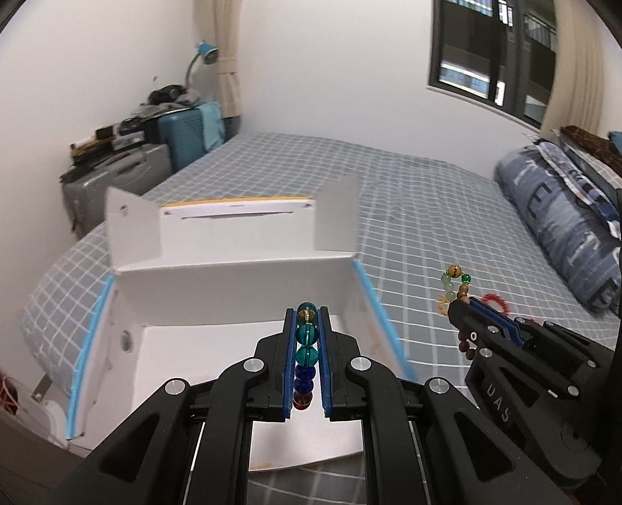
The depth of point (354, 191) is 34 centimeters.
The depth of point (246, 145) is 110 centimeters.
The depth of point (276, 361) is 8 centimeters.
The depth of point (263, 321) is 37 centimeters.
